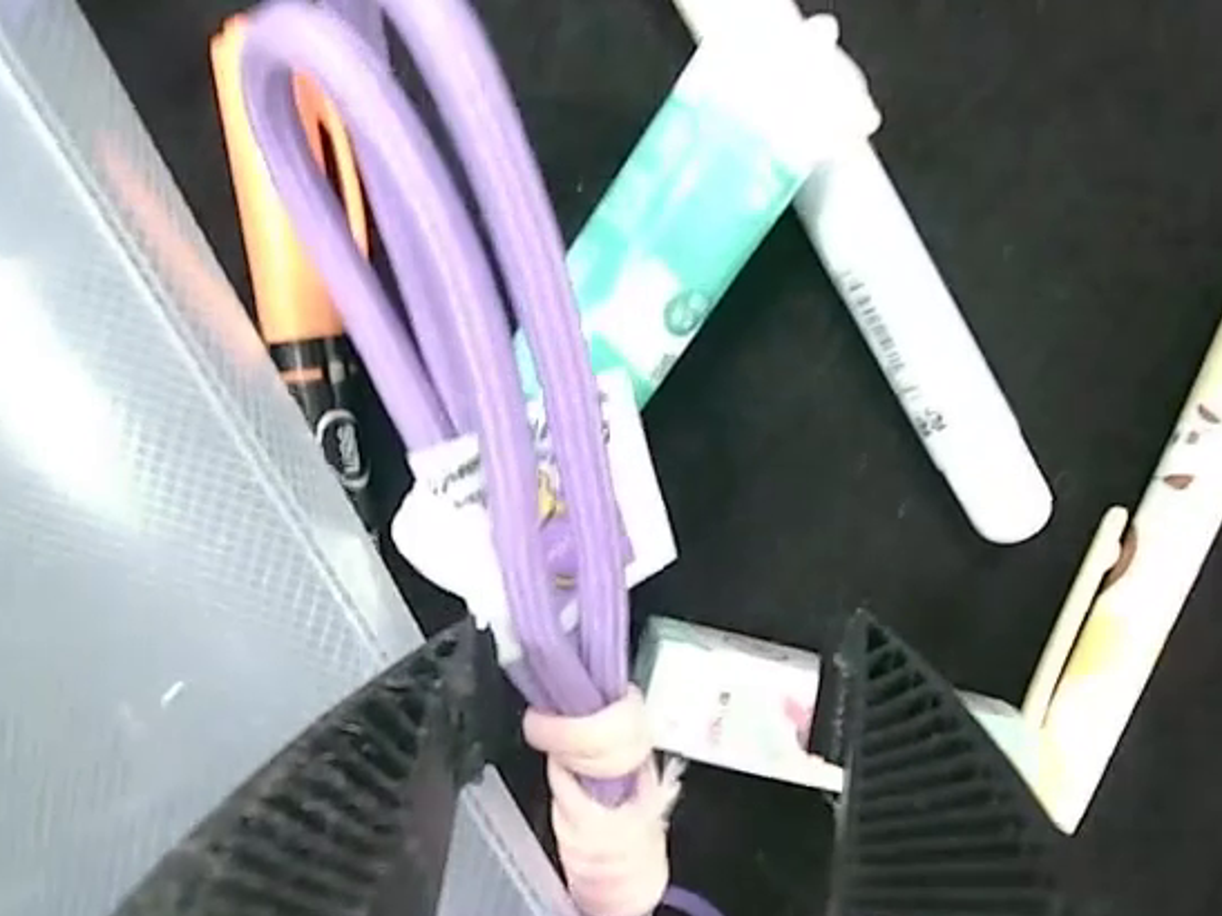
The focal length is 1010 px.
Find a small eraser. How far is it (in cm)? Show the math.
Pixel: (738, 704)
Edge pixels: (727, 769), (758, 639)
Apparent size = √((758 - 727)² + (769 - 639)²) = 134 px
Actual size ≈ 2.0 cm
Depth = focal length · actual size / apparent size = 1010 · 2.0 / 134 = 15.1 cm
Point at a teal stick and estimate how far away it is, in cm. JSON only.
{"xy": [695, 213], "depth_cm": 13.3}
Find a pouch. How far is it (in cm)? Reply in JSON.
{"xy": [54, 581], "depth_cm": 14.4}
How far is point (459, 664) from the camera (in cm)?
12.0
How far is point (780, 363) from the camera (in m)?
0.154
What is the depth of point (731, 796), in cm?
16.5
